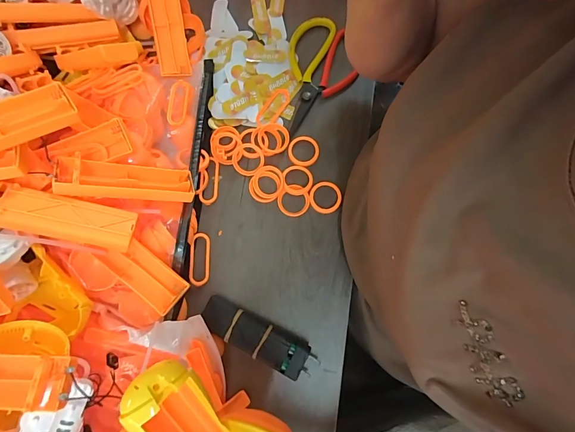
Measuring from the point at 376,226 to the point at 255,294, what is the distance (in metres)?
0.145

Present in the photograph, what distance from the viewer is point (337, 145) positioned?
0.387 metres

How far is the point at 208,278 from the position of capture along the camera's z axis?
1.139ft

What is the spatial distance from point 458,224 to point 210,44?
346 mm

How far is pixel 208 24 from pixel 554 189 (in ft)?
1.417

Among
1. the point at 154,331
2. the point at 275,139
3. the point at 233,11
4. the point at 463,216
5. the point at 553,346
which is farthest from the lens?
the point at 233,11

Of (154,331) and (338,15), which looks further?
(338,15)

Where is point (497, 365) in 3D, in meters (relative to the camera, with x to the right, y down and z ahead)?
(0.114, 0.081, 0.182)

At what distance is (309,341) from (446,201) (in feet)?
0.684

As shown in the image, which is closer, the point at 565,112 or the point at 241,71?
the point at 565,112

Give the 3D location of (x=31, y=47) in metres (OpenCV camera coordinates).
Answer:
(-0.257, -0.168, 0.329)

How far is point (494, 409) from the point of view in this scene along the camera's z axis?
0.610 ft

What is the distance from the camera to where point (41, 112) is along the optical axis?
0.254 metres

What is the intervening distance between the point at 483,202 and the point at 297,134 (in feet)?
0.781

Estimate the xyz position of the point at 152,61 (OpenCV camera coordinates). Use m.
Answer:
(-0.161, -0.183, 0.392)

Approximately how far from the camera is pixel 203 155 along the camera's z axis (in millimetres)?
371

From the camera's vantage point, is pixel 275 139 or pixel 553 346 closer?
pixel 553 346

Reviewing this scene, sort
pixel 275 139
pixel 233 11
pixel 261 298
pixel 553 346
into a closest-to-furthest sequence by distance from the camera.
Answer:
pixel 553 346 → pixel 261 298 → pixel 275 139 → pixel 233 11

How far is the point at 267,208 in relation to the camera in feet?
1.202

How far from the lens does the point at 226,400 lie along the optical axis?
0.316 m

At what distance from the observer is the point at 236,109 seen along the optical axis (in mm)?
378

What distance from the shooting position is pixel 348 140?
1.274 ft

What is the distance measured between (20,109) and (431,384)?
0.353m
